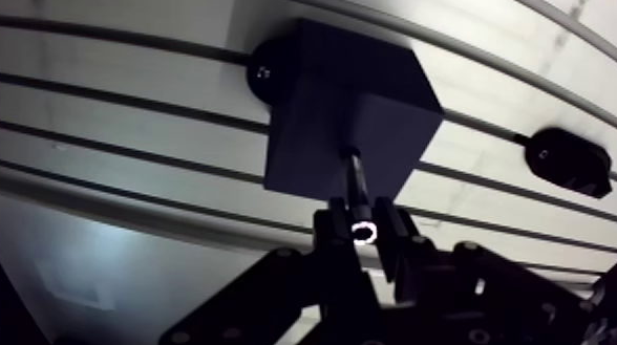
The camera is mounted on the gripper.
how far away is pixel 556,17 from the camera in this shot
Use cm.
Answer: 21.9 cm.
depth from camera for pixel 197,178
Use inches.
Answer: 12.3 in.
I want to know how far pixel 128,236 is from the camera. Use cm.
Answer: 34.4 cm.
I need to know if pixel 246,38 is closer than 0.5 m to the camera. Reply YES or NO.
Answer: YES.
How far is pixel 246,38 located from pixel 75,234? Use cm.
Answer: 26.6 cm.
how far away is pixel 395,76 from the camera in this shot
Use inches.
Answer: 7.9 in.
